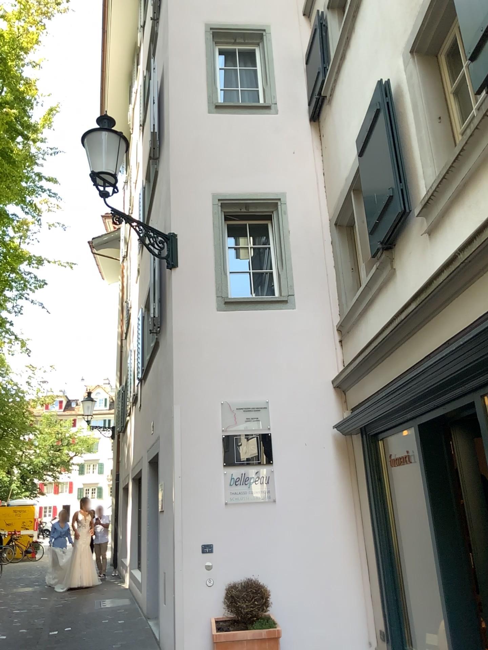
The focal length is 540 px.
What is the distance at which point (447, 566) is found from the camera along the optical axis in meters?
3.78

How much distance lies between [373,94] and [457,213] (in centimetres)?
164

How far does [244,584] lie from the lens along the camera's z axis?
4609 mm

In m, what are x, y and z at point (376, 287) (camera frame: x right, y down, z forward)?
(1.10, -0.31, 4.55)

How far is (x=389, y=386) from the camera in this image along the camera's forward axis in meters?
3.81

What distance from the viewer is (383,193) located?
4164mm

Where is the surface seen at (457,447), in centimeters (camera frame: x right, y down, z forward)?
(155, 90, 395)

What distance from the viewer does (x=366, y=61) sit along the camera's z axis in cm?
471

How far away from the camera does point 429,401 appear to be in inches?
141

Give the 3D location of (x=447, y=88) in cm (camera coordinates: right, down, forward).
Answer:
(130, -150, 348)

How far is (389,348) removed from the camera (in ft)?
13.7

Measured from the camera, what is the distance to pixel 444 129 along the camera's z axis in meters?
3.51

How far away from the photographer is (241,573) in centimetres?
493

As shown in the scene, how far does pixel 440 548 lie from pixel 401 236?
227cm
